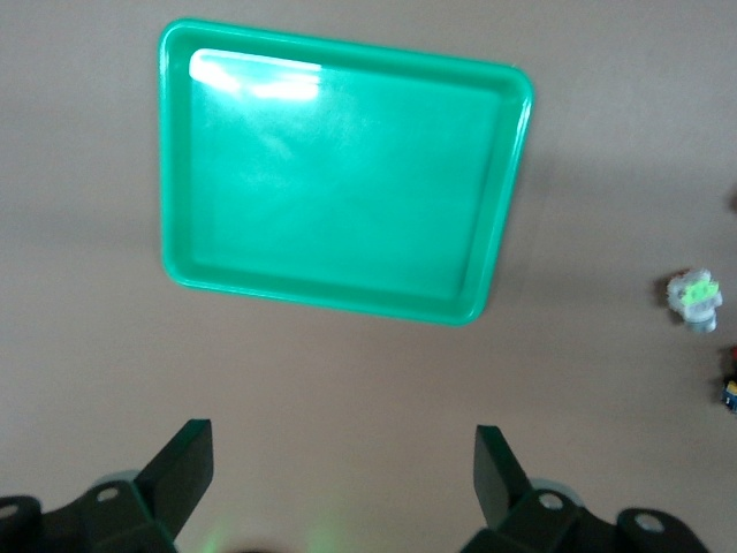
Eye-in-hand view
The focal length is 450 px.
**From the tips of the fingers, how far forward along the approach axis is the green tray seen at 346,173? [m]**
0.294 m

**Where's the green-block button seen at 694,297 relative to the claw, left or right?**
right

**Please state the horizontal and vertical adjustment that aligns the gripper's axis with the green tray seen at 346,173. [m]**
left: 0.016 m, up: 0.145 m

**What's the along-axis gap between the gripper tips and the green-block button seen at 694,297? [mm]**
289 mm

